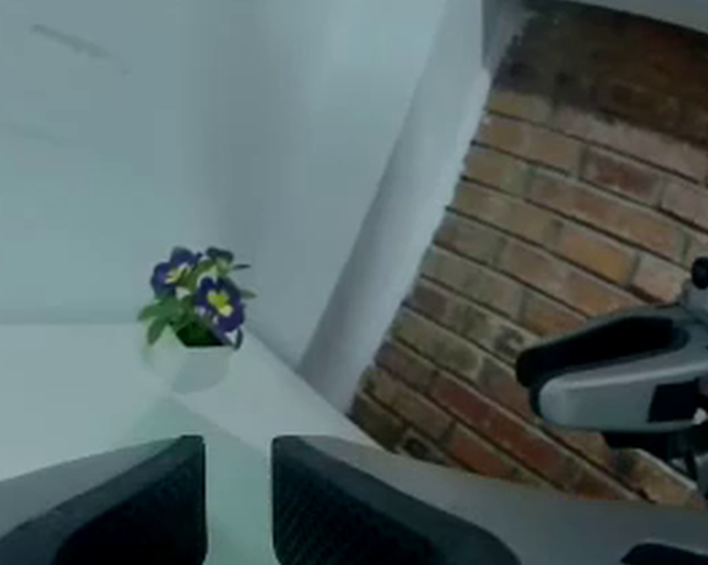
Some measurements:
The actual distance between the point at (398, 477) and the point at (217, 282) is close to 31.4 cm.
Out of the point at (349, 390) and the point at (263, 439), closest to the camera is the point at (263, 439).
Between the point at (231, 309) and the point at (295, 328), the object deeper in the scene is the point at (295, 328).
In this image, the depth of the point at (398, 477) is roughly 9.3 cm.
Looking at the point at (320, 120) and the point at (217, 282), the camera sits closer to the point at (217, 282).
The point at (295, 328) lies at a distance from the point at (320, 120) of about 31.2 cm.
